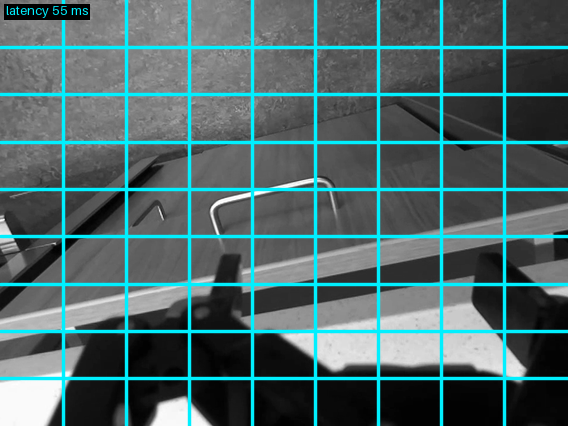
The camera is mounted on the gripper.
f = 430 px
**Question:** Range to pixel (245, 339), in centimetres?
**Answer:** 9.8 centimeters

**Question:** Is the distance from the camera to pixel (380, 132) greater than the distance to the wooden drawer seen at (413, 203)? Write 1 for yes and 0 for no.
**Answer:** 1

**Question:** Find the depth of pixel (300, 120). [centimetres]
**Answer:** 107.7 centimeters

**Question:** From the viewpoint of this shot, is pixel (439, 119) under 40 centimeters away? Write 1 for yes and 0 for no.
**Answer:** 0

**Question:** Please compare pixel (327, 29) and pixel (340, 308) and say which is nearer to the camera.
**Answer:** pixel (340, 308)

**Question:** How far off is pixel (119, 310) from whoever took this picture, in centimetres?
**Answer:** 31.6 centimeters

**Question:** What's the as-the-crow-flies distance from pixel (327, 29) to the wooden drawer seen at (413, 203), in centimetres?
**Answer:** 78.1 centimeters

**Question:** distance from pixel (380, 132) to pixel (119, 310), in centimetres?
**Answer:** 55.9 centimeters

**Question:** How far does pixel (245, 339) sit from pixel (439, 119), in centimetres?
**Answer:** 64.4 centimeters

